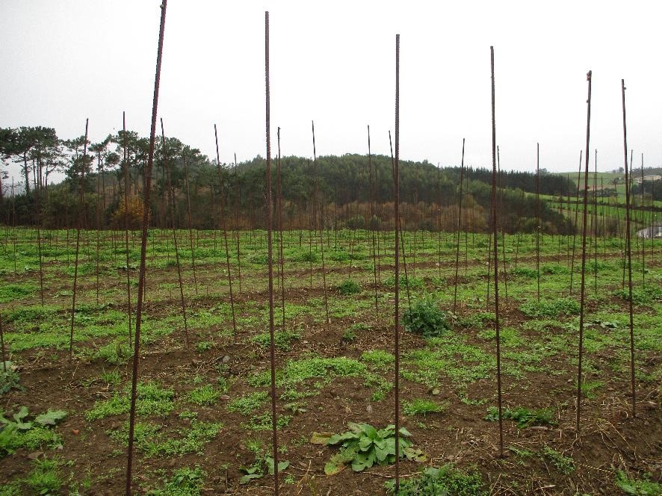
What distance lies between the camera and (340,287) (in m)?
8.63

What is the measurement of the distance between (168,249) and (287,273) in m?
5.08

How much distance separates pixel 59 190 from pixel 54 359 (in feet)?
69.5

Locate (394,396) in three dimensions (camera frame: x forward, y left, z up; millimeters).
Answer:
(4160, -633, -1486)

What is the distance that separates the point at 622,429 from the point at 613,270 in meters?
10.3

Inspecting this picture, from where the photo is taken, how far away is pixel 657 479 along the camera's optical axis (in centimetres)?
277

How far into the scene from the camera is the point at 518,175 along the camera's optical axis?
1673 inches

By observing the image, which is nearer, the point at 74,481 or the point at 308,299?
the point at 74,481

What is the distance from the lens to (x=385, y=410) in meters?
3.80

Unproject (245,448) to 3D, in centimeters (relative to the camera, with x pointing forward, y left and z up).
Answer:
(324, 67, -157)

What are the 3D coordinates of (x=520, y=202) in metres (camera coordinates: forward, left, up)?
(28.27, -12.90, 3.08)

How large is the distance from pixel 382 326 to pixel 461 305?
191cm

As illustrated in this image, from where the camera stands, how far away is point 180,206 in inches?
1113

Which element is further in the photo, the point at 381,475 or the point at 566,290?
the point at 566,290

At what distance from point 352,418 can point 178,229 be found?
66.3 ft

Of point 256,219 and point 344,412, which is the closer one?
point 344,412

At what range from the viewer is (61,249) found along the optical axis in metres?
13.2

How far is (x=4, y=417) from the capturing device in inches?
138

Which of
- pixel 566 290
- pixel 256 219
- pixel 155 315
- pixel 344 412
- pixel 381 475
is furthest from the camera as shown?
pixel 256 219

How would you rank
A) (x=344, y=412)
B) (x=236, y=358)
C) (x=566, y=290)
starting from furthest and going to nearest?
(x=566, y=290), (x=236, y=358), (x=344, y=412)

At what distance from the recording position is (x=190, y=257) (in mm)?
12562

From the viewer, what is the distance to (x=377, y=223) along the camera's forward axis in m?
28.7

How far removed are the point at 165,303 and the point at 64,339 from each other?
2075mm
